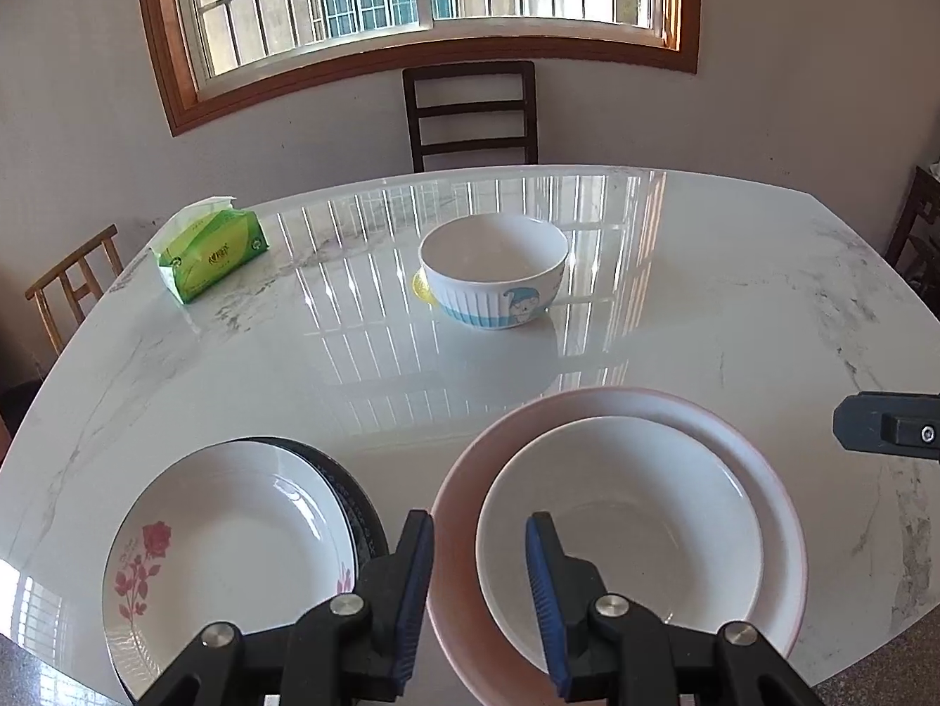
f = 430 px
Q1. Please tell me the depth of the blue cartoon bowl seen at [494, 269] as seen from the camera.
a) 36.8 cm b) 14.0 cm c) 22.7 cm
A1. a) 36.8 cm

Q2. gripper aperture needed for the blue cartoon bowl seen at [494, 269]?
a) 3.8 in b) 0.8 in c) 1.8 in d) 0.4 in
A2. a) 3.8 in

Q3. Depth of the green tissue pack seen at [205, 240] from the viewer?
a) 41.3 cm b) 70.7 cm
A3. a) 41.3 cm

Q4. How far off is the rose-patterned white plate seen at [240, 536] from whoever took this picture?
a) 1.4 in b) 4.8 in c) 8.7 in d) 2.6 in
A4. c) 8.7 in

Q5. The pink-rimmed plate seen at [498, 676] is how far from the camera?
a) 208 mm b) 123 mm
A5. b) 123 mm

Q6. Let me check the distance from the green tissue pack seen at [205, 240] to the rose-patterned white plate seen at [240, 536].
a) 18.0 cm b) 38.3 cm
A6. b) 38.3 cm

